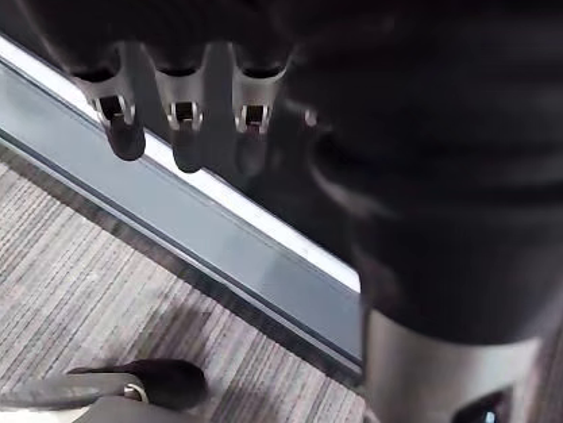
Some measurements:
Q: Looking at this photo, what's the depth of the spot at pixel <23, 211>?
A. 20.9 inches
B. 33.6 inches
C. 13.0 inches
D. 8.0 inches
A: A. 20.9 inches
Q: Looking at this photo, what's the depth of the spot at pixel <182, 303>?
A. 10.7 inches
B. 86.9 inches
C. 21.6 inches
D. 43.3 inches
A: C. 21.6 inches
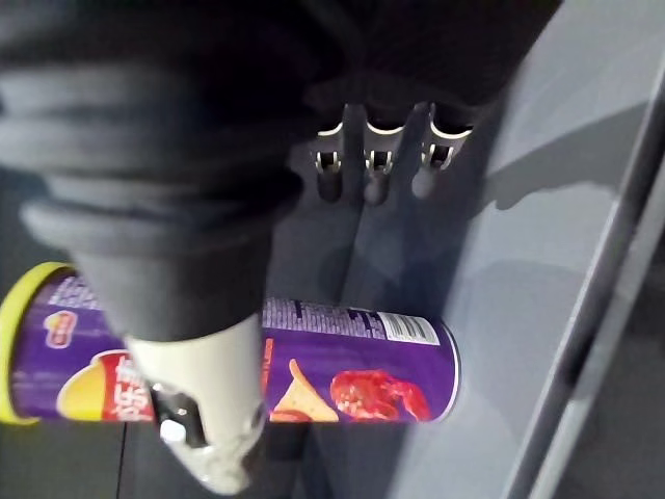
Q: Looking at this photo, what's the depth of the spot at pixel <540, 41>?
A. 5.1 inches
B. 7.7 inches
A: A. 5.1 inches
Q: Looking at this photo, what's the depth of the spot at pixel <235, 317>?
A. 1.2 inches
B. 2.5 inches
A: B. 2.5 inches
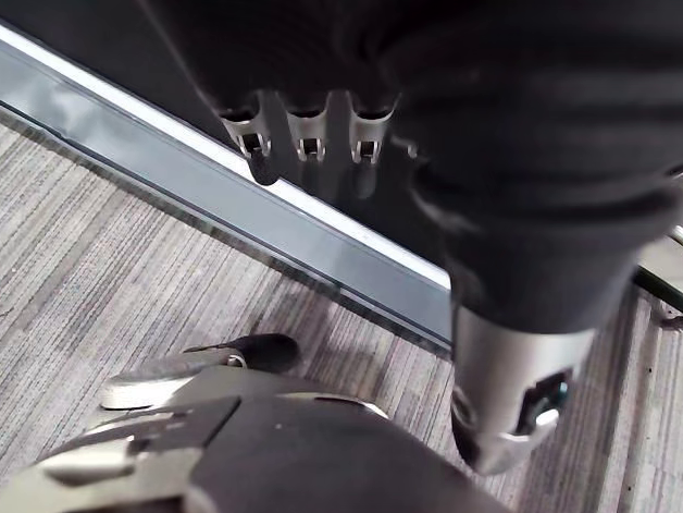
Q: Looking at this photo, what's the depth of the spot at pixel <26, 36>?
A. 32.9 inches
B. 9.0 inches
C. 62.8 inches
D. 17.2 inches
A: D. 17.2 inches
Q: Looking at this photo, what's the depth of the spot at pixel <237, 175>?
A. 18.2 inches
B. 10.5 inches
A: A. 18.2 inches
